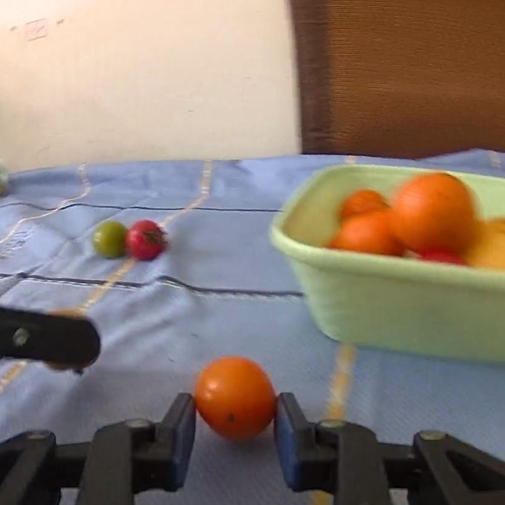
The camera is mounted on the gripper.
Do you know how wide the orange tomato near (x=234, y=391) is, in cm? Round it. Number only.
2
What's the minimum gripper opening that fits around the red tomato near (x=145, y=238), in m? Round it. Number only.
0.03
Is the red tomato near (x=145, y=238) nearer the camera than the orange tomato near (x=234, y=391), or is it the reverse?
orange tomato
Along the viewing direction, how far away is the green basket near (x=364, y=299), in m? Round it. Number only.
0.19
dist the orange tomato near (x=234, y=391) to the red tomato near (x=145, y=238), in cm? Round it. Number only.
19
